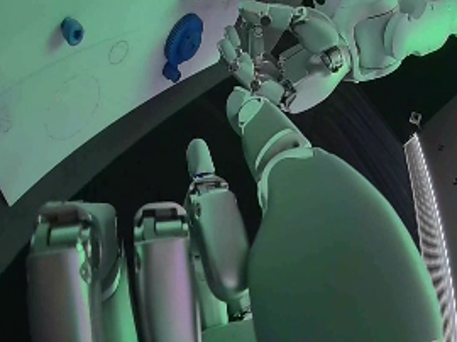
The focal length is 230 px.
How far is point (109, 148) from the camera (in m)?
0.276
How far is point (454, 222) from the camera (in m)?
1.673
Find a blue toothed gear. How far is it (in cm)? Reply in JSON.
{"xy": [183, 41], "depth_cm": 25.4}
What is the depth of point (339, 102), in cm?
182.3
